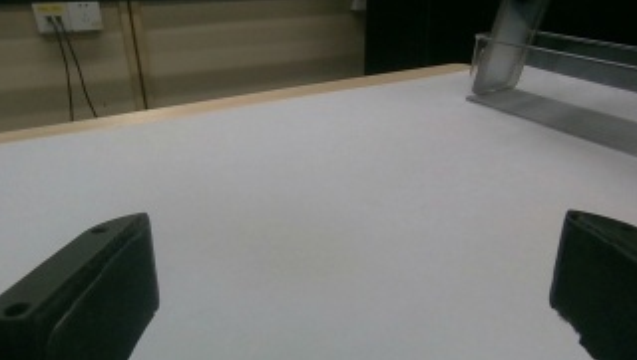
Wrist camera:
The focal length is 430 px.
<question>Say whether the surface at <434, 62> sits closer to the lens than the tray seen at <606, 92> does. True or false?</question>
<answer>False.</answer>
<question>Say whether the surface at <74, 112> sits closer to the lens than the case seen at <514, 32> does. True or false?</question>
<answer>False.</answer>
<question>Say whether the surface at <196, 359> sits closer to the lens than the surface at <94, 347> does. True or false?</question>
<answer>False.</answer>
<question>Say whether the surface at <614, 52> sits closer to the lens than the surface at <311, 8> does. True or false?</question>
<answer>True.</answer>
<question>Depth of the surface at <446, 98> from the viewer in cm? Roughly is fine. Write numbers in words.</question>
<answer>Fifty-two centimetres.</answer>
